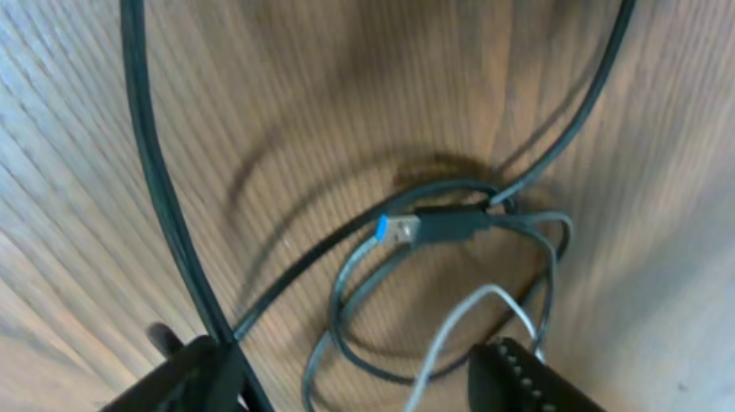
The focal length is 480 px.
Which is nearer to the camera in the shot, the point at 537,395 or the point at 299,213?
the point at 537,395

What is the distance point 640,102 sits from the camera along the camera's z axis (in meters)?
0.21

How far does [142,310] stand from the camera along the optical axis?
18.4cm

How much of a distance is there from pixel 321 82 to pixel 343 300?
0.11m

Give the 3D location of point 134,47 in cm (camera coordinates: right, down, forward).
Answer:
(-6.3, -4.3, 12.5)

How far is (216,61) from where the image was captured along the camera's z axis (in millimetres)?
135

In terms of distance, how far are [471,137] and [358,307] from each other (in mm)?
98

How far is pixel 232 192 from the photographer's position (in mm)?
165

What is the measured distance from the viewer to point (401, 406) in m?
0.31

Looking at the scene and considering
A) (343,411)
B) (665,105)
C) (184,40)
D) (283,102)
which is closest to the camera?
(184,40)

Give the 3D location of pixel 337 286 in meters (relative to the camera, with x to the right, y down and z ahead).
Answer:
(-0.014, 0.036, 0.212)

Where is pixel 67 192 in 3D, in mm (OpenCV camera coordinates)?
(-93, -4, 144)

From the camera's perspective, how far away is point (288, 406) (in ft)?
0.86

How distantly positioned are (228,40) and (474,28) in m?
0.08

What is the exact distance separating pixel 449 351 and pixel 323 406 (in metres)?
0.08

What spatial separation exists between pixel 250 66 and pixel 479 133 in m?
0.09

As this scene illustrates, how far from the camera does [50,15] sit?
0.11 meters

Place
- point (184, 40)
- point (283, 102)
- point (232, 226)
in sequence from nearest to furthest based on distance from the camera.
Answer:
1. point (184, 40)
2. point (283, 102)
3. point (232, 226)

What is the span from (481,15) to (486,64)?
1.8 cm

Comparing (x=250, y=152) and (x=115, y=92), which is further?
(x=250, y=152)

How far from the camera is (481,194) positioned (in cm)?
20.9

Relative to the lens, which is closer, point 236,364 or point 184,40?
point 236,364

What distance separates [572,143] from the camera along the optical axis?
0.687ft
